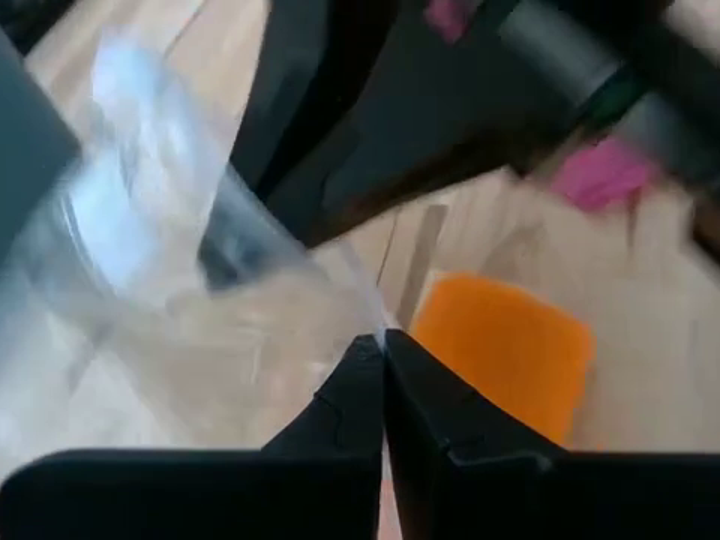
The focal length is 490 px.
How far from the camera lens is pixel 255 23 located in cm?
31.9

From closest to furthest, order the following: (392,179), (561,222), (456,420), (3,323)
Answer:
1. (456,420)
2. (392,179)
3. (561,222)
4. (3,323)

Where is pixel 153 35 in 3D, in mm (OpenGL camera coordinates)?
(-149, 170, -343)

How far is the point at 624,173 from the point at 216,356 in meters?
0.187

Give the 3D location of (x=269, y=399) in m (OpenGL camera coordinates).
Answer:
(-0.038, -0.054, -0.200)

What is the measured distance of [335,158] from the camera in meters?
0.093

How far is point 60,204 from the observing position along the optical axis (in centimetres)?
24.2

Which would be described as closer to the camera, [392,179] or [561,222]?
[392,179]

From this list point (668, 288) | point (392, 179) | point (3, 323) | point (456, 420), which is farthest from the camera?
point (3, 323)

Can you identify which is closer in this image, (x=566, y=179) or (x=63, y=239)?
(x=566, y=179)

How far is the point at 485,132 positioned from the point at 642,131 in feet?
0.085

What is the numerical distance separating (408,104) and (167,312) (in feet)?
0.580

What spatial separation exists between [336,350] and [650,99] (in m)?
0.147

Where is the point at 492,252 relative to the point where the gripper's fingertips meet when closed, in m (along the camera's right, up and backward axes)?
(0.047, 0.027, -0.086)

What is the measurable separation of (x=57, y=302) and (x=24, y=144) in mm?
76

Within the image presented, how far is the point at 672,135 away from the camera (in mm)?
79

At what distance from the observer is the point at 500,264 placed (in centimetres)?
19.2

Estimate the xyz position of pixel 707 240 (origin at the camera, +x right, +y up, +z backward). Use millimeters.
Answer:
(73, 6, -105)

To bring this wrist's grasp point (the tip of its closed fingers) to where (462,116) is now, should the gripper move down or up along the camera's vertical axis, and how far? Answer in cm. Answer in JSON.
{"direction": "up", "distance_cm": 4.5}

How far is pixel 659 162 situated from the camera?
8.3 centimetres

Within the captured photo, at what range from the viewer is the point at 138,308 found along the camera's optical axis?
0.730ft

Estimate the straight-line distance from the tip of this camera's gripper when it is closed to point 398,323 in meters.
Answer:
0.079

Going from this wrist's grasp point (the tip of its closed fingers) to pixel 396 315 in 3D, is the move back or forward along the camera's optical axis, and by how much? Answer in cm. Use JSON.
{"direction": "forward", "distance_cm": 8.1}

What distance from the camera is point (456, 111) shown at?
8.0 centimetres

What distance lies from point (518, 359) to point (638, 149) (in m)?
0.058

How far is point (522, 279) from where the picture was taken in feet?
0.614

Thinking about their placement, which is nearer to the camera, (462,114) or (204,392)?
(462,114)
